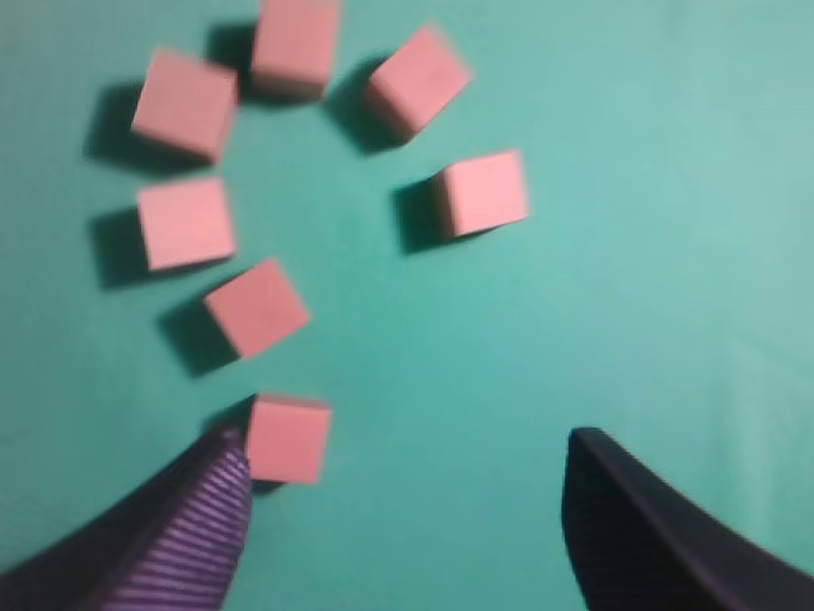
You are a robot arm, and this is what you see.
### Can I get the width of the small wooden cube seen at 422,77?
Roughly 1.7 in.

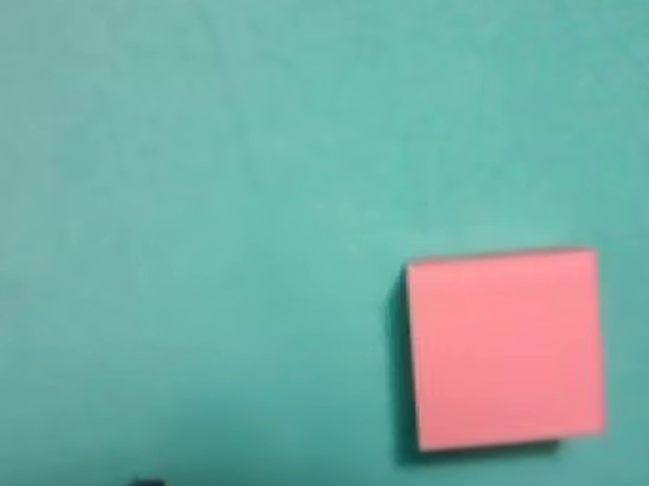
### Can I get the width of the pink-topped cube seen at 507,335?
Roughly 1.2 in.

